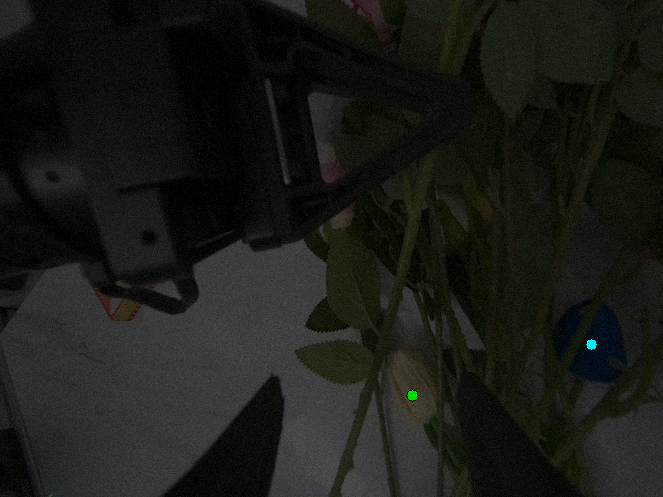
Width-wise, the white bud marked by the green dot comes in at 30 millimetres.
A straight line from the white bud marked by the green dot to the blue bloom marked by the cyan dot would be 105 millimetres long.
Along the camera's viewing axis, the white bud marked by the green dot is 176 millimetres out.
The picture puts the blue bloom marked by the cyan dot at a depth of 154 millimetres.
